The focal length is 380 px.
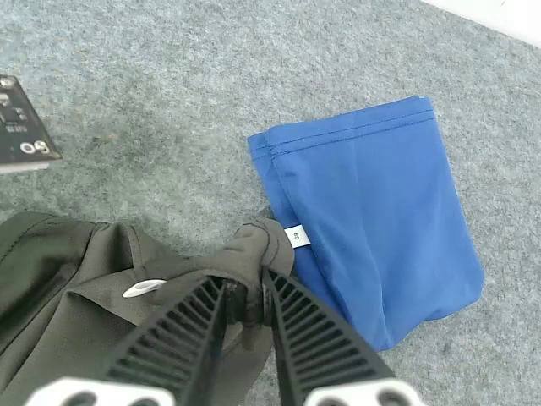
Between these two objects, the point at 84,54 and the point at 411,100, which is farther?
the point at 411,100

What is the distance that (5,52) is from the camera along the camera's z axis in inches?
9.57

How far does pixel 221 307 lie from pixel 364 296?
144mm

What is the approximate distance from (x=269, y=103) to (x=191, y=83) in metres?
0.06

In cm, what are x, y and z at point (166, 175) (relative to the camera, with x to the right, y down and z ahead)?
(-7.3, -1.8, 25.2)

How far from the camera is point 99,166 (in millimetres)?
241

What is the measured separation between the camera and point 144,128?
256mm

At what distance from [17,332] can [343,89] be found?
0.27 meters

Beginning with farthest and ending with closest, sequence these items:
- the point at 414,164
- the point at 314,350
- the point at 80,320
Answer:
the point at 414,164, the point at 80,320, the point at 314,350

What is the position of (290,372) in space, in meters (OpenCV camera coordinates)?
(0.003, 0.037, 0.084)

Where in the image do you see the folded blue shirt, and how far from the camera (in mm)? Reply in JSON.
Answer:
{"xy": [373, 220], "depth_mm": 266}

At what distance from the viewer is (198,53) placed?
0.28 metres

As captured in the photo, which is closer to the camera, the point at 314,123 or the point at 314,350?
the point at 314,350

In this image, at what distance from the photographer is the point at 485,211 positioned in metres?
0.32

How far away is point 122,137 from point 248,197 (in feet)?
0.30

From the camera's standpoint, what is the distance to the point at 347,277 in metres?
0.24

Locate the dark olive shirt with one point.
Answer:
[75, 287]

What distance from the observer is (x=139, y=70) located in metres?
0.27

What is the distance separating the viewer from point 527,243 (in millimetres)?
325
